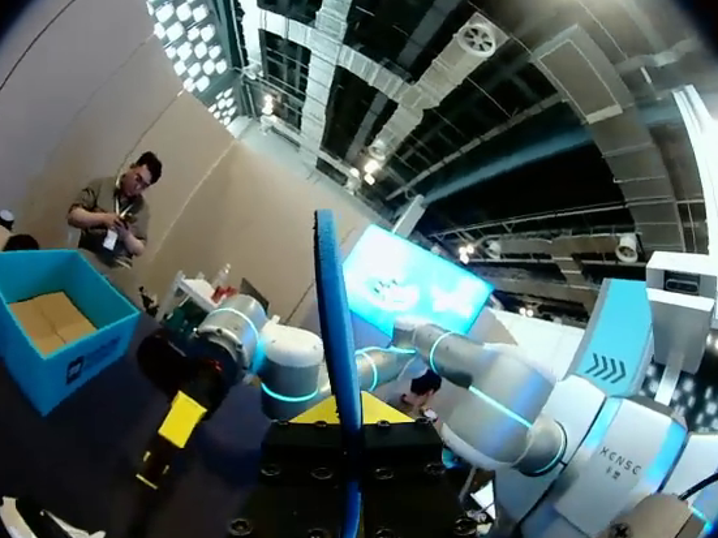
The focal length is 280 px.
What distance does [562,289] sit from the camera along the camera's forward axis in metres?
5.907

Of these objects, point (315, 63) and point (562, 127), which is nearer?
point (562, 127)

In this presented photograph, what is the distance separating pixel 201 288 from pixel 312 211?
1134 mm

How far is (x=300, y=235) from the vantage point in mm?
2301

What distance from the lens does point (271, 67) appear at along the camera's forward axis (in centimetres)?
505.0

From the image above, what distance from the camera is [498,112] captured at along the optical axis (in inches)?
148.66

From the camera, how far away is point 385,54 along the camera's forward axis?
372.6cm

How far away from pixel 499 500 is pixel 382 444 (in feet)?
1.991

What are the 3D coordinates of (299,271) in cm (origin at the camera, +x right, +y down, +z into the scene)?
(-50.1, 1.9, 227.3)

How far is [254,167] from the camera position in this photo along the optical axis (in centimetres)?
231.4

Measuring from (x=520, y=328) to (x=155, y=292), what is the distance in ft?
12.954

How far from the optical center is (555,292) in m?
6.099

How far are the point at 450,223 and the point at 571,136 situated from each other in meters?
4.699

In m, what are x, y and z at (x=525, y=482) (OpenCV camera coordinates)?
(0.350, 0.433, 0.360)

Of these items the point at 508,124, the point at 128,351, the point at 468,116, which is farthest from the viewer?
the point at 468,116

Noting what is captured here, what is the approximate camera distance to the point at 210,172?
7.416ft

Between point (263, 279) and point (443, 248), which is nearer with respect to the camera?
point (263, 279)
